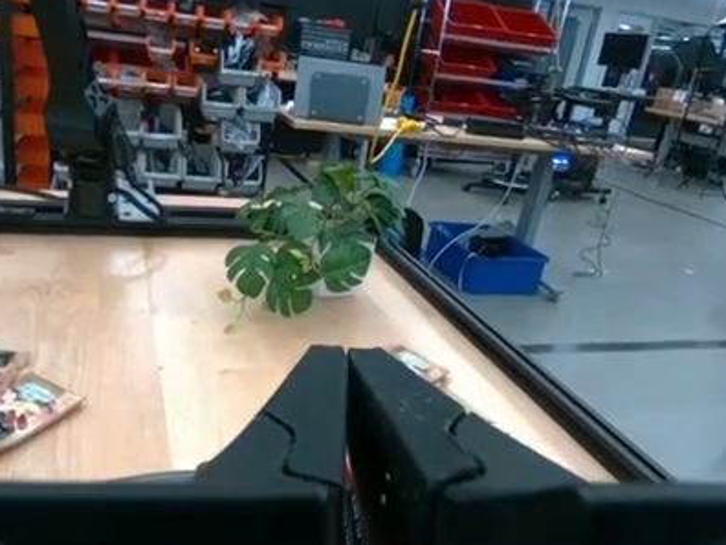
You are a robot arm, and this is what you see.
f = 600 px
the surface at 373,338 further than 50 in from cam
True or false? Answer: False
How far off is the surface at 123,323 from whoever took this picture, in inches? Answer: 20.2 in
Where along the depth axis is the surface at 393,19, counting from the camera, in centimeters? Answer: 427.0 cm
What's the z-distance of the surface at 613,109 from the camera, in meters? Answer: 4.710 m
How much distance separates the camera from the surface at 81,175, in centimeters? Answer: 67.7 cm
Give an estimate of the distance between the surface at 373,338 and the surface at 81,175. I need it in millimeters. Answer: 405 mm
